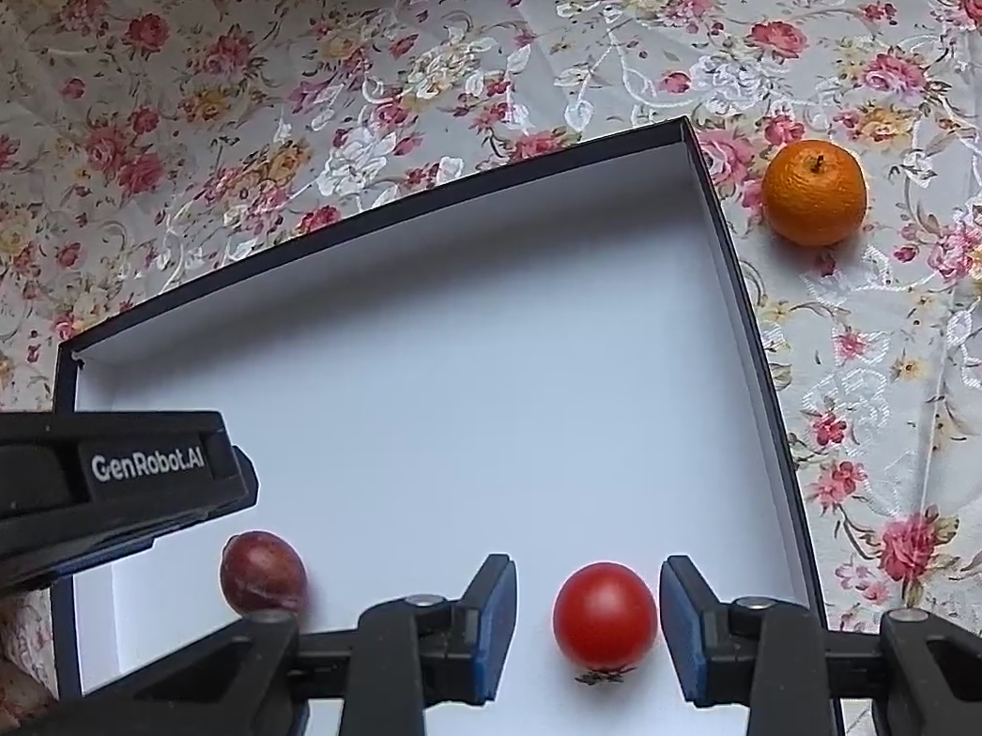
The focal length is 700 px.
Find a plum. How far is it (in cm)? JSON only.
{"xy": [259, 565], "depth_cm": 24.2}
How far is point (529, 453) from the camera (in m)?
0.26
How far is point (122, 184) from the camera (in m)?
0.35
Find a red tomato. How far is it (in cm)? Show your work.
Pixel: (604, 607)
Edge pixels: (605, 562), (605, 671)
Size in pixels = 671 - 562 = 109 px
Real size: about 3.5 cm
Depth = focal length * real size / size in pixels = 700 * 3.5 / 109 = 22.5 cm
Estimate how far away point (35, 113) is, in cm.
29.9
